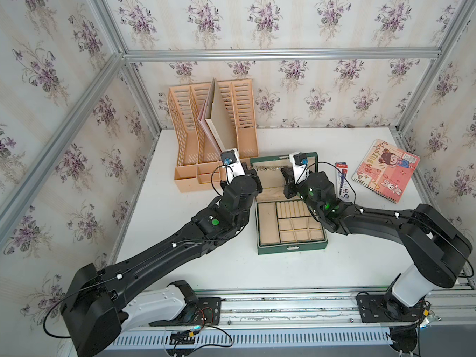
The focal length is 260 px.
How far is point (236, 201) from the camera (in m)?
0.54
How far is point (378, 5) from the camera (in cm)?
86.8
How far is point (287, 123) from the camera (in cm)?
125.0
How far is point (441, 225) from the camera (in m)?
0.48
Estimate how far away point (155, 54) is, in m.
0.96
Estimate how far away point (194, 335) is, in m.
0.70
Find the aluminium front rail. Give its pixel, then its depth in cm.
(260, 309), 76.2 cm
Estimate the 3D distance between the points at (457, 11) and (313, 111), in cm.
62.4
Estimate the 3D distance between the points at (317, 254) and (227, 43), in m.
0.83
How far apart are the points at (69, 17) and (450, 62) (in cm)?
126.7
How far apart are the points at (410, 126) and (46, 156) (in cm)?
136.3
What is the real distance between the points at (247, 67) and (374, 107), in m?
0.62
